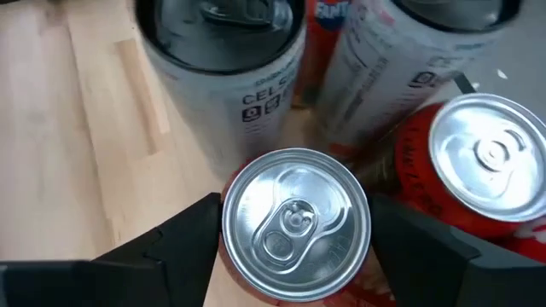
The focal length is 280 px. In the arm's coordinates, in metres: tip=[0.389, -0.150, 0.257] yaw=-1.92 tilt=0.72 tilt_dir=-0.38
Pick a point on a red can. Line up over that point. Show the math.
Red can: pixel (293, 223)
Where the gripper would land: (296, 201)
Offset right in the image ≈ -0.002 m
Offset up in the image ≈ -0.009 m
Image right, in the arm's axes = (cos(yaw), sin(yaw)) = (cos(-1.92), sin(-1.92)) = (-0.342, -0.940)
Image up, in the arm's axes = (-sin(yaw), cos(yaw)) = (0.940, -0.342)
Move = offset right × image right + offset up × image up = -0.002 × (-0.342, -0.940) + (-0.009) × (0.940, -0.342) = (-0.008, 0.005) m
Target = tip + move = (0.389, -0.150) + (-0.008, 0.005) = (0.381, -0.145) m
Length of the move = √((-0.008)² + 0.005²) = 0.009 m
Lined up to begin with (within 0.02 m)? 0.009 < 0.02, so yes
